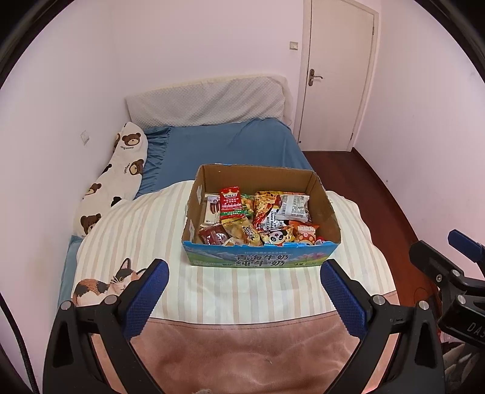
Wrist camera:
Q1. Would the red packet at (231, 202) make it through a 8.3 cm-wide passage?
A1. Yep

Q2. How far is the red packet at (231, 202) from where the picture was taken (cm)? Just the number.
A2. 49.2

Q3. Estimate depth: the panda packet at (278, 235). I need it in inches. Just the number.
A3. 17.1

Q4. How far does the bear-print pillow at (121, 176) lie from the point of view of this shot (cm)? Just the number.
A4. 107.5

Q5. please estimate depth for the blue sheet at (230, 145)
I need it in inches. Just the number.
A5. 54.3

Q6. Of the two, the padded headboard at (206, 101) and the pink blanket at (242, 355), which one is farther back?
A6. padded headboard

